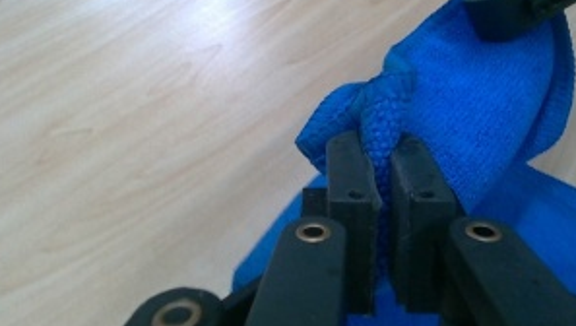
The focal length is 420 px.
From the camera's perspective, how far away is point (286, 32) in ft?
0.978

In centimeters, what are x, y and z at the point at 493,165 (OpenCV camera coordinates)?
(6.0, 0.1, 11.7)

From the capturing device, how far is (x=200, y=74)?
0.277 metres

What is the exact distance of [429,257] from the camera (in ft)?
0.229

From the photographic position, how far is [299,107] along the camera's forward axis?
0.835 ft

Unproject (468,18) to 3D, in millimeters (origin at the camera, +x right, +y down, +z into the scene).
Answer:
(68, -54, 149)

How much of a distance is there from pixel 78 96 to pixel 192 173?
101 mm

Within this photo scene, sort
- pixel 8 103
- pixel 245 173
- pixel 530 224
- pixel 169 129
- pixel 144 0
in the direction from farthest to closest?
pixel 144 0
pixel 8 103
pixel 169 129
pixel 245 173
pixel 530 224

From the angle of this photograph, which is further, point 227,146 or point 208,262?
point 227,146

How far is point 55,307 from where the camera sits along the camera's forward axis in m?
0.195

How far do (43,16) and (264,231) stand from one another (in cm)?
25.1

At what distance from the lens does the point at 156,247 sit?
20.8 centimetres

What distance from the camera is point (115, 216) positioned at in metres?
0.219

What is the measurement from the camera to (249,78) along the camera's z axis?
0.890 feet

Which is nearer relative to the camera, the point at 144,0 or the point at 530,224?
the point at 530,224

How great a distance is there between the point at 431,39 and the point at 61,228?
7.59 inches

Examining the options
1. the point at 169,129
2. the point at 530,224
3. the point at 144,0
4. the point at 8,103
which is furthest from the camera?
the point at 144,0

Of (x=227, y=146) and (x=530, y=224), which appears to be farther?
(x=227, y=146)

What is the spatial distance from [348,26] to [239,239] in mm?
177

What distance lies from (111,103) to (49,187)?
61 mm

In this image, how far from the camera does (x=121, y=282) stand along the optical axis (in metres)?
0.199

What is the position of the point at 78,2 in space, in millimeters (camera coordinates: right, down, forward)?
(-160, -124, 333)

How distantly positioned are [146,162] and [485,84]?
0.178 m
